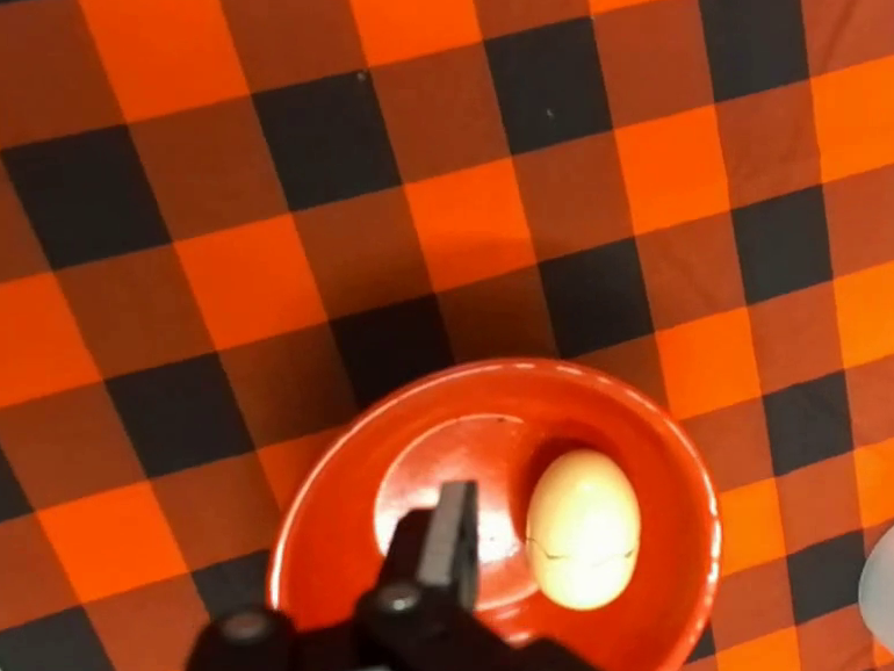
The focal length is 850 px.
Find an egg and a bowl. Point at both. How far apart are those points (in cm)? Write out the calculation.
Egg: at (583, 541), depth ≈ 31.9 cm
Bowl: at (671, 541), depth ≈ 33.6 cm
Difference across the image ≈ 3.6 cm
Depth difference = 33.6 − 31.9 = 1.7 cm
Distance = √(difference across the image² + depth difference²) = √(3.6² + 1.7²) = 4.0 cm
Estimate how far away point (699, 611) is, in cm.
32.8
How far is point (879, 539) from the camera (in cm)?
40.5
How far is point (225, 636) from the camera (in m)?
0.104
